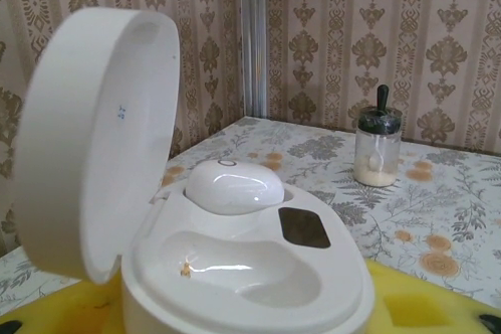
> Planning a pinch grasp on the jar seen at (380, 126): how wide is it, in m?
Approx. 0.061 meters.
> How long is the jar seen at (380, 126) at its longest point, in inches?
Approx. 4.5 inches.
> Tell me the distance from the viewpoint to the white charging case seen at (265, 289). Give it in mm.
Approx. 57 millimeters.
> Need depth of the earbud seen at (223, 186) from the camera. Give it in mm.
Approx. 79 millimeters.
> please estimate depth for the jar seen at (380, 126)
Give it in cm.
Approx. 55.7 centimeters.
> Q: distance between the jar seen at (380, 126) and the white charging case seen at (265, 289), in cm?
Approx. 53.7 centimeters.
